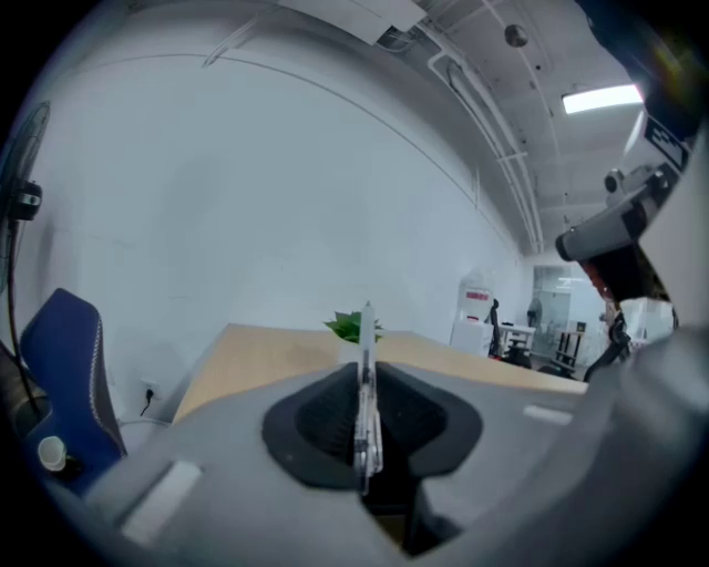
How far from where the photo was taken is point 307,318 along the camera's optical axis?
0.744m

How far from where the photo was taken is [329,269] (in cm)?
78.8

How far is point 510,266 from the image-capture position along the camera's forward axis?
2.306 meters

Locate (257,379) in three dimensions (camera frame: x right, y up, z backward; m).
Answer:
(-0.224, -0.215, -0.300)

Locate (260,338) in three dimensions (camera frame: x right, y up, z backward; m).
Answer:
(-0.349, -0.201, -0.519)

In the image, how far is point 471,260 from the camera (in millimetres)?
1517

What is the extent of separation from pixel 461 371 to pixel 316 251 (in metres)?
0.759

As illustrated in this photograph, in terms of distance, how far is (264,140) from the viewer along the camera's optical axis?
570 mm

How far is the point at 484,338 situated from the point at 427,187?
1.312 m

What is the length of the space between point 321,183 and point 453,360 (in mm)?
990

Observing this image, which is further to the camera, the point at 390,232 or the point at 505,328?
the point at 505,328

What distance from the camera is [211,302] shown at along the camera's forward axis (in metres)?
0.530

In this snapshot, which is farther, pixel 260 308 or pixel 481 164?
pixel 481 164

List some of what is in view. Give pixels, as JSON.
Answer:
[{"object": "marker", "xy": [366, 332]}]

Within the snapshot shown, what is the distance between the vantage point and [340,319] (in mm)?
462

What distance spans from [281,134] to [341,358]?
98.6 cm

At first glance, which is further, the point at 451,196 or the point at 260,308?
the point at 451,196

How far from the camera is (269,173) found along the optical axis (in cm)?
60.9
